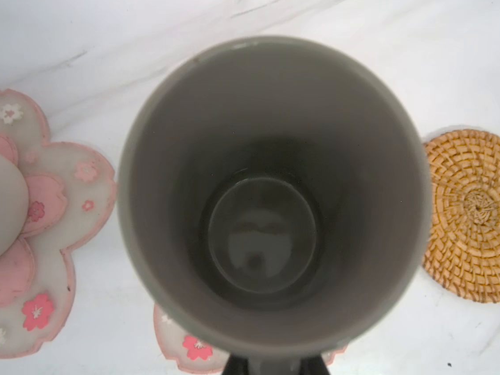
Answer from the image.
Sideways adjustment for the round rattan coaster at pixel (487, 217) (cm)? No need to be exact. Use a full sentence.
Measured left/right from the fingertips, the round rattan coaster at pixel (487, 217) sits 14 cm right.
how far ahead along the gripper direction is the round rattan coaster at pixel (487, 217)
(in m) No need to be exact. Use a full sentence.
Measured along the approach axis, the fingertips are short of the round rattan coaster at pixel (487, 217) by 0.10 m.
